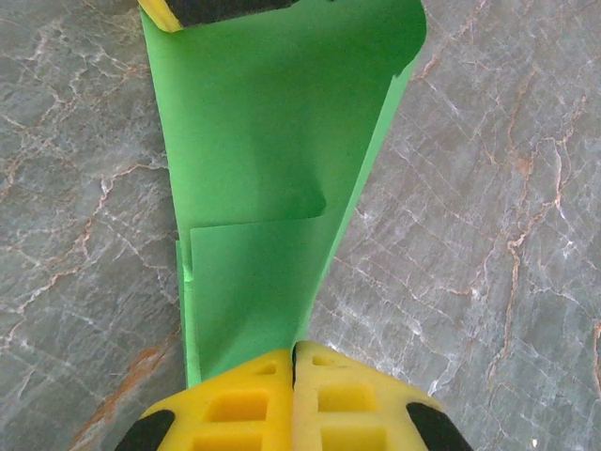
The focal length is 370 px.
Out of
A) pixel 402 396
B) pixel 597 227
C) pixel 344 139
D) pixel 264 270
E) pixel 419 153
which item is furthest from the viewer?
pixel 597 227

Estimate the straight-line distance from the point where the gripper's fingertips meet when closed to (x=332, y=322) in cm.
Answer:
3.3

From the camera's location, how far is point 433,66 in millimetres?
174

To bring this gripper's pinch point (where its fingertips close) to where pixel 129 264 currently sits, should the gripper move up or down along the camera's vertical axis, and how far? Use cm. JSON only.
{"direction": "up", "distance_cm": 2.4}

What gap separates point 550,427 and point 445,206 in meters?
0.103

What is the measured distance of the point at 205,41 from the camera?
11.7 centimetres

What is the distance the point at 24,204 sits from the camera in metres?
0.095

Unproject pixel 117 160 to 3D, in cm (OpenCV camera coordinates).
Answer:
(-5.2, -1.9, 10.7)

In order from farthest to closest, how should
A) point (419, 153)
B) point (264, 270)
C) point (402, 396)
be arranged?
1. point (419, 153)
2. point (264, 270)
3. point (402, 396)

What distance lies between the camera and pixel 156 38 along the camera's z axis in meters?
0.113

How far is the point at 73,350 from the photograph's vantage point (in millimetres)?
93

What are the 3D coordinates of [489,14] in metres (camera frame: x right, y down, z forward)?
(0.108, -0.118, 0.203)

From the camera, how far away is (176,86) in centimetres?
11.3

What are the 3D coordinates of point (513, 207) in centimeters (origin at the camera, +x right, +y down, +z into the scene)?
(10.4, -0.9, 17.6)

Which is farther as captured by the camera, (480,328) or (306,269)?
(480,328)

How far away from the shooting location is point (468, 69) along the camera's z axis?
0.604 ft

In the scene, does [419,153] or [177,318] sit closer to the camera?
[177,318]

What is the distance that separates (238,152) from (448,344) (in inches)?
4.20

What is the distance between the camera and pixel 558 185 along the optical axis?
0.638ft

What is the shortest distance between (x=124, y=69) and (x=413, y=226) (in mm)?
117

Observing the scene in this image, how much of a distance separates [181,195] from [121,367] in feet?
0.162

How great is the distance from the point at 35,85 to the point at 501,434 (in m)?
0.200

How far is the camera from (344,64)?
0.142m

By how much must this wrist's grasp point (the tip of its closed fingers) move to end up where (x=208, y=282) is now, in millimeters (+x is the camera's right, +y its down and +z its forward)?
(-26, -19, 11)

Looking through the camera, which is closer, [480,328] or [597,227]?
[480,328]

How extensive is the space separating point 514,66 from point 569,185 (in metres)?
0.072

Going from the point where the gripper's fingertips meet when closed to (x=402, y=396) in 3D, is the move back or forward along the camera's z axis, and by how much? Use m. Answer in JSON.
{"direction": "back", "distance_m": 0.029}
